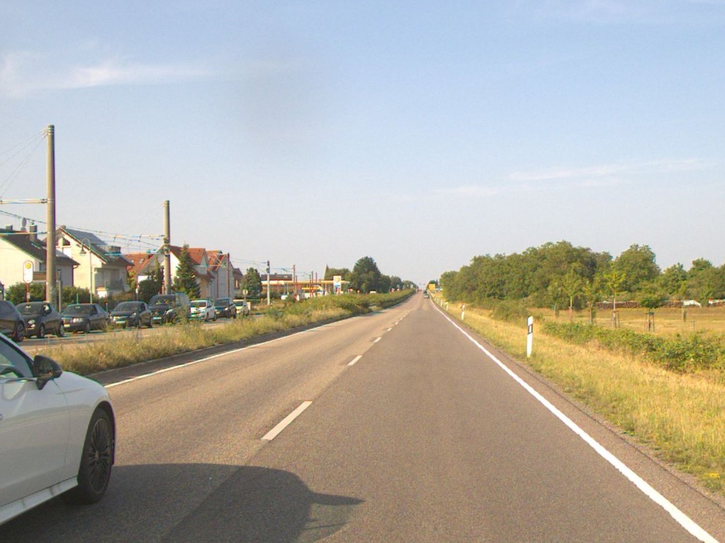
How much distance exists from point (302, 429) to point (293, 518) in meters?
5.04

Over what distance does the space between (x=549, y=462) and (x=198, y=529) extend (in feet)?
13.6

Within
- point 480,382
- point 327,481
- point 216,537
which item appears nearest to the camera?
point 216,537

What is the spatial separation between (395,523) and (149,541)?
1.71 metres

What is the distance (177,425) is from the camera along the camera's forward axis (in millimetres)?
12550

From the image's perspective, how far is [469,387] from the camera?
18.5 meters

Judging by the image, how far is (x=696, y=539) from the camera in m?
6.39

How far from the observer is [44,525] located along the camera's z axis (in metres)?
6.35

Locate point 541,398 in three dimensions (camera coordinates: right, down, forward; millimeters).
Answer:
(3009, 2046, 16449)

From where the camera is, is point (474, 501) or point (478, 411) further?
point (478, 411)

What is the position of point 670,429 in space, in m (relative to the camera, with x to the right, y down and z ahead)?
(3.85, 1.89, 12.11)

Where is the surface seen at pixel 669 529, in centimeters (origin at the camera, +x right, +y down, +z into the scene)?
(214, 172, 673)

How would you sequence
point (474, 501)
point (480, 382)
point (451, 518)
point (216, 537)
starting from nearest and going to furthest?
point (216, 537)
point (451, 518)
point (474, 501)
point (480, 382)

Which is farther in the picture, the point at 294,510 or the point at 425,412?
the point at 425,412

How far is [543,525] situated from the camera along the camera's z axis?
22.4ft

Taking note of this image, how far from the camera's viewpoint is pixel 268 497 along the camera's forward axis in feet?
26.1

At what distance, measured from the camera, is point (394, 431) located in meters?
12.1

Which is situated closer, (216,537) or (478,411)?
(216,537)

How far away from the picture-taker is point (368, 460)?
9.84 meters

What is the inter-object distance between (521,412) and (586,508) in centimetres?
678

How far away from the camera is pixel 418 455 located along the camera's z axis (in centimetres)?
1020

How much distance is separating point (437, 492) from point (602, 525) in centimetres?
168

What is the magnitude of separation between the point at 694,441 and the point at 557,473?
253 cm
